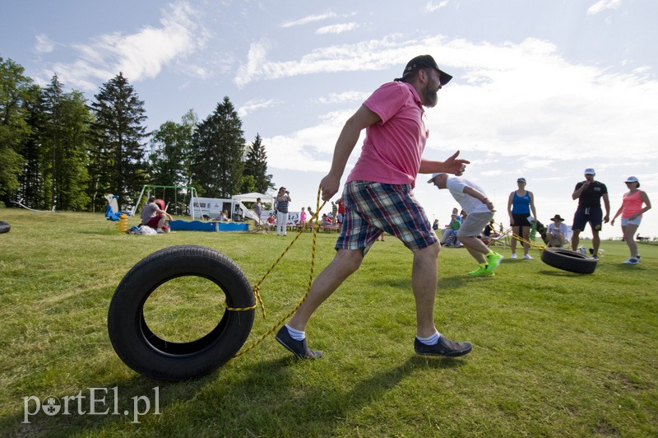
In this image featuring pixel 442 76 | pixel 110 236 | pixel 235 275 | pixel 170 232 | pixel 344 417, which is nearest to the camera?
pixel 344 417

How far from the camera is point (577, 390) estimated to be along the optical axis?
195 centimetres

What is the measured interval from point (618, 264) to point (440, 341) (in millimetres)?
8862

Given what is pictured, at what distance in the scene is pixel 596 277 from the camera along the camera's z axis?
5.90 meters

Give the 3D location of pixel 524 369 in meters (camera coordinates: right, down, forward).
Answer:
(1.33, 1.02, 2.22)

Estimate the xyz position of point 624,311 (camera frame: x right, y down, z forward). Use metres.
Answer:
(3.29, 1.03, 3.64)

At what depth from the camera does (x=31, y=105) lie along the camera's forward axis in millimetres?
41594

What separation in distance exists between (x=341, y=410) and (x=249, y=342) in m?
1.14

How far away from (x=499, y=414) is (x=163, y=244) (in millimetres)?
7652

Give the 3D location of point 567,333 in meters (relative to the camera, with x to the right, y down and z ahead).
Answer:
(2.14, 1.02, 2.93)

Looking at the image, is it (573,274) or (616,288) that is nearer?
(616,288)

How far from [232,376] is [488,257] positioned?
5140mm

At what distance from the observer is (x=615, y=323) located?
3229 mm

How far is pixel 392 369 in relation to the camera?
2195 millimetres

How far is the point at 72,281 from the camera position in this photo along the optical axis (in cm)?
406

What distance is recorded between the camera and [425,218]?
2.41 meters

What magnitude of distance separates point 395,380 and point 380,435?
52 cm

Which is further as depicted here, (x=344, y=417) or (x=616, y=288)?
(x=616, y=288)

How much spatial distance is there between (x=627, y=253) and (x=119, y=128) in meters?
54.0

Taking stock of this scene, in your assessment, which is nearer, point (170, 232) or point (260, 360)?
point (260, 360)

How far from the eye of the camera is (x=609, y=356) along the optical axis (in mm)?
2451

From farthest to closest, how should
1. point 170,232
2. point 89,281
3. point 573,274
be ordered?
point 170,232
point 573,274
point 89,281

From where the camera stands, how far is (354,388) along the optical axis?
1.96 meters
